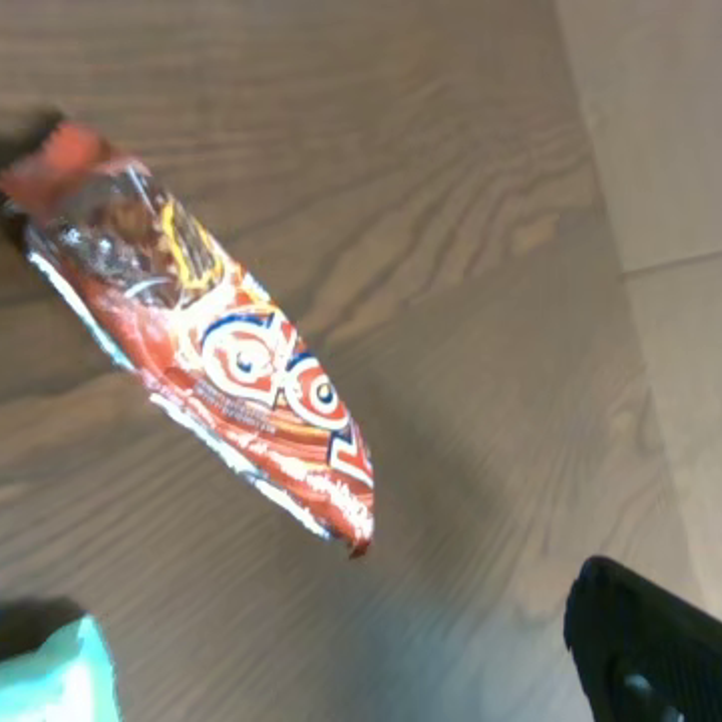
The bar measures 4.7 cm across.
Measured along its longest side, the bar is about 16.5 cm.
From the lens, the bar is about 20.0 cm away.
